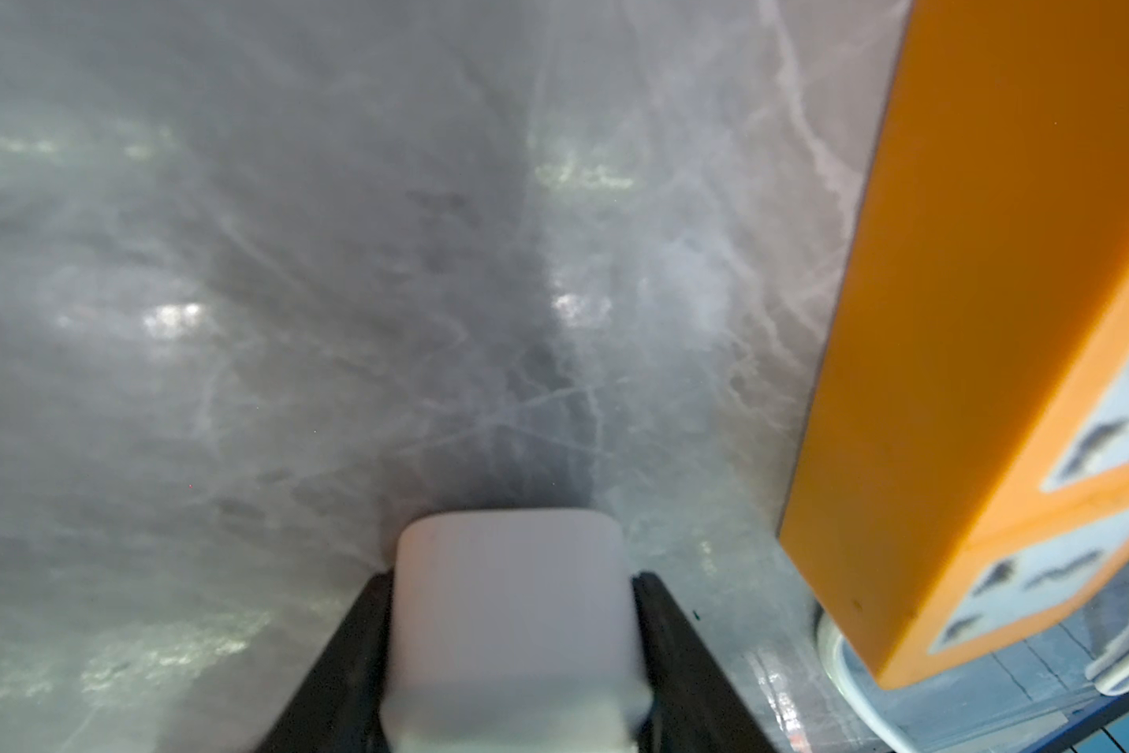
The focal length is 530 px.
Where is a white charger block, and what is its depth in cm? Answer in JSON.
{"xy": [516, 695], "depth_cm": 7.3}
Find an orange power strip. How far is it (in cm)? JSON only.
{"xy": [1057, 360], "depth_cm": 5.7}
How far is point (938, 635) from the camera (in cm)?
9.6
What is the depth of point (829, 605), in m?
0.11
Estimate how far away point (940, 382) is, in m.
0.07
